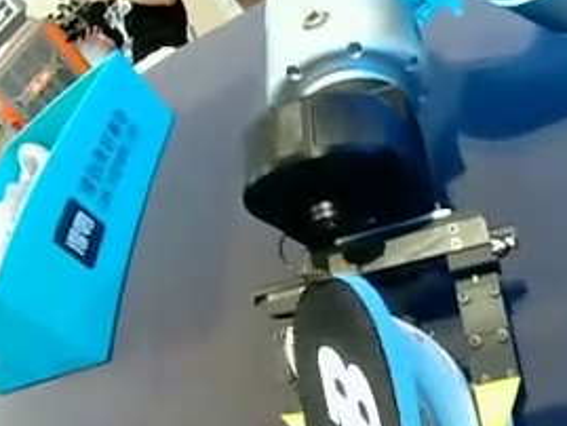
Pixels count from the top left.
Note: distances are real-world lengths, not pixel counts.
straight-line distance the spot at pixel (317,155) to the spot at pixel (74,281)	332 millimeters.
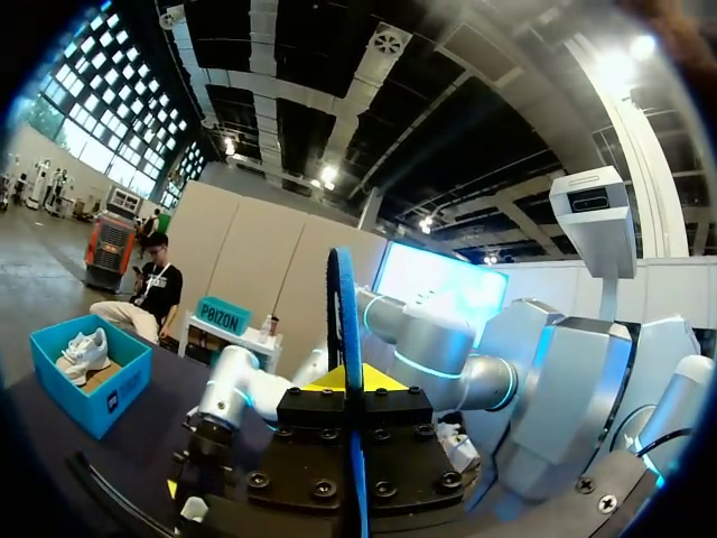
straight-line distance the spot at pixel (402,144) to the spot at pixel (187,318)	5152 millimeters.
